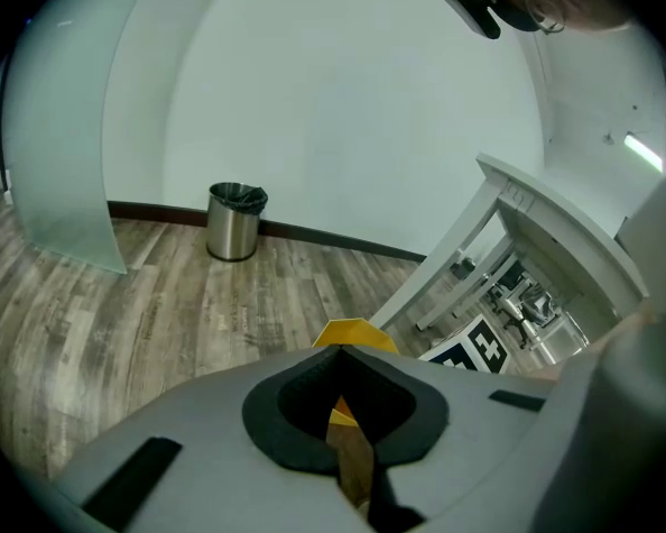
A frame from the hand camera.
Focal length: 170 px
> Report the depth value at the point at (243, 125). Answer in a sentence.
The z-distance from the camera to the point at (243, 125) is 55.0 cm.
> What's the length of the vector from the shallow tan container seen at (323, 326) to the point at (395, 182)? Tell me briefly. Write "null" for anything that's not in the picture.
null
> is there a steel waste bin here
True or false?
True
> What's the depth to the point at (284, 285)? Answer in a sentence.
Looking through the camera, the point at (284, 285) is about 75.4 cm away.
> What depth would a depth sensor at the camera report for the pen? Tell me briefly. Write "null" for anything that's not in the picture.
null
